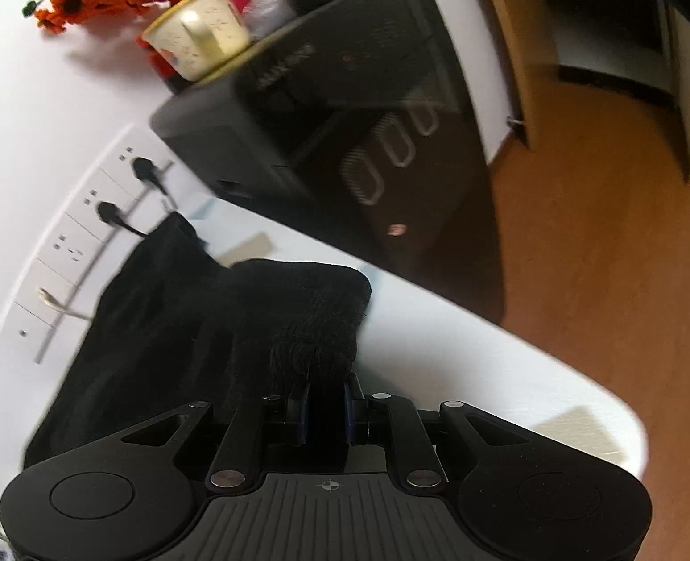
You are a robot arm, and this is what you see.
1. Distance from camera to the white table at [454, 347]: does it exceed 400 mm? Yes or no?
No.
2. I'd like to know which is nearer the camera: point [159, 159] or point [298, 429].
It's point [298, 429].
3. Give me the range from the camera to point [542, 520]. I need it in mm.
Depth: 40 mm.
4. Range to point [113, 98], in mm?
364 mm or so.
